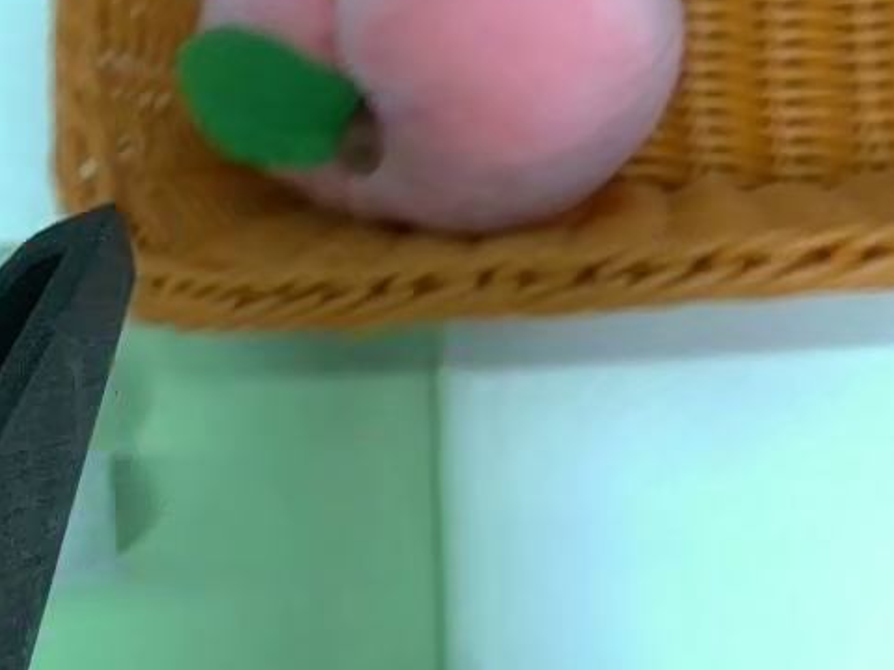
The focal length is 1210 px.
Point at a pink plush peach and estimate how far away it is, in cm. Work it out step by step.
Pixel: (436, 47)
Endpoints: (187, 44), (680, 44)
Size in the image = 680 - 187 = 493 px
True size: about 11.5 cm
Depth = focal length * true size / size in the image = 1210 * 11.5 / 493 = 28.2 cm
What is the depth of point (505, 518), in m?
0.361
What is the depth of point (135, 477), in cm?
37.8
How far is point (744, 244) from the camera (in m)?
0.270
